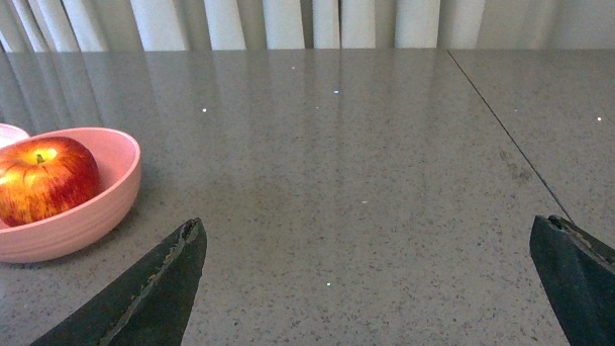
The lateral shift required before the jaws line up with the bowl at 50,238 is 19 cm to the left.
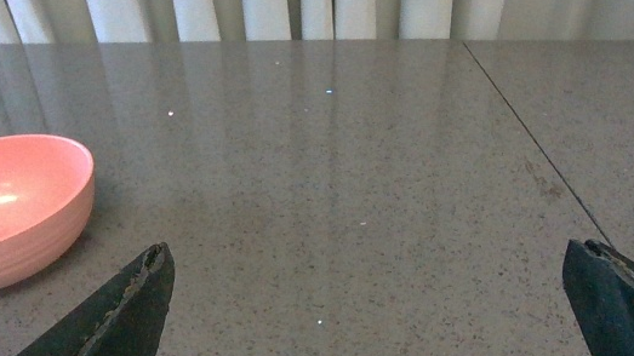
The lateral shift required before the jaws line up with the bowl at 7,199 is 24 cm to the left.
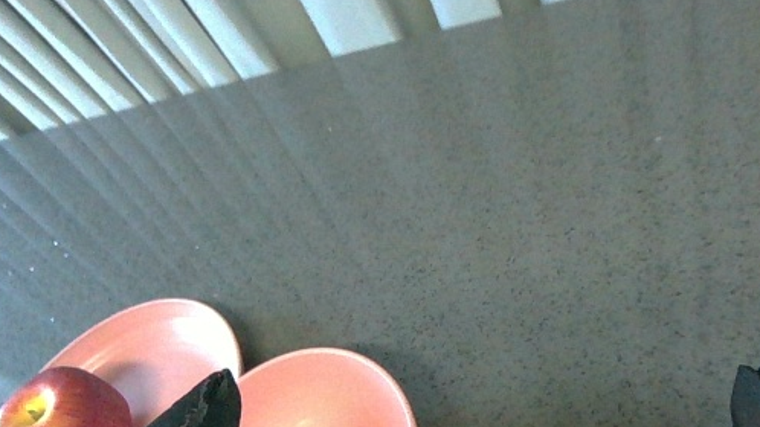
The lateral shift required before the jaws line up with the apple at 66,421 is 21 cm to the left.
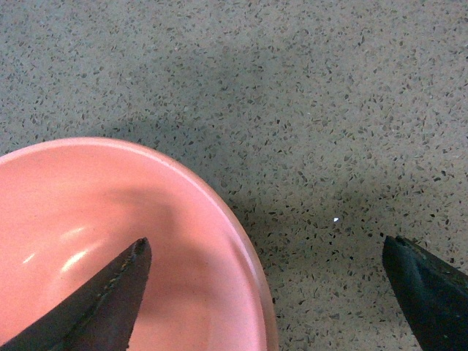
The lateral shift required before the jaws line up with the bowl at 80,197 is 8 cm to the left.
